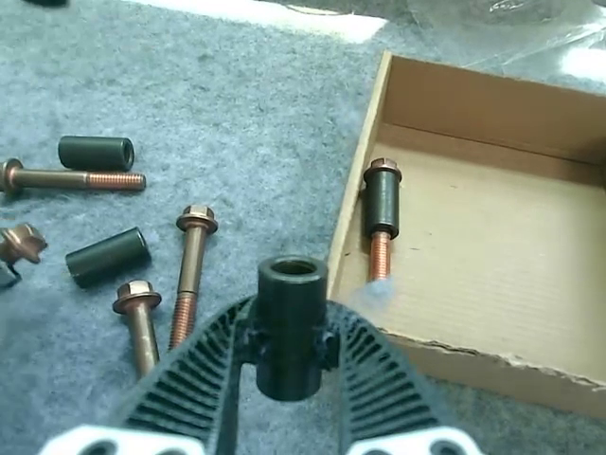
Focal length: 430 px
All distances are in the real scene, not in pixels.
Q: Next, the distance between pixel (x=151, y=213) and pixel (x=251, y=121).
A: 8.6 centimeters
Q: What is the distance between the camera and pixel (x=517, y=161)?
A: 26.0 centimeters
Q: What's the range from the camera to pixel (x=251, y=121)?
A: 26.8 centimeters
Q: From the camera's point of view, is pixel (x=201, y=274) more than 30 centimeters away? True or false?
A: False
